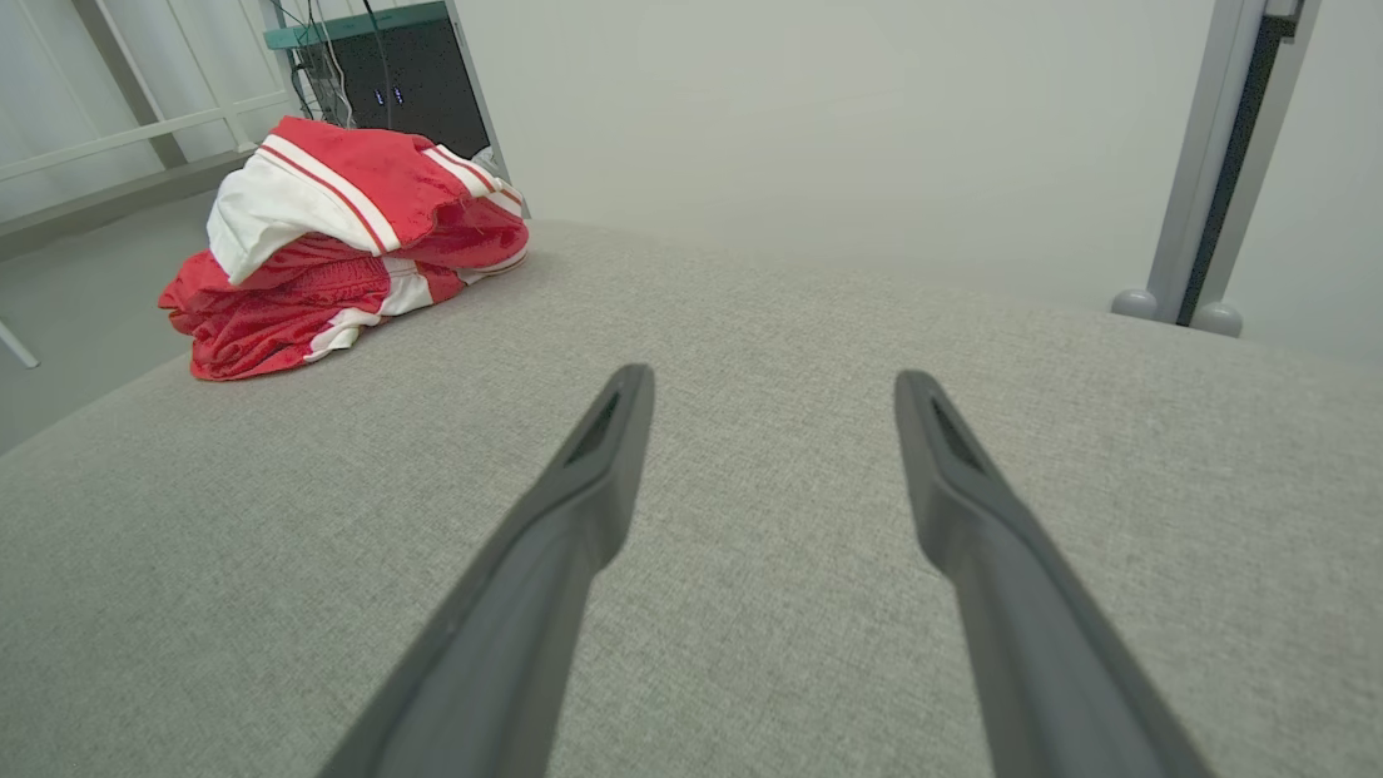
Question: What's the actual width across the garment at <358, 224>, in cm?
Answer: 20.2

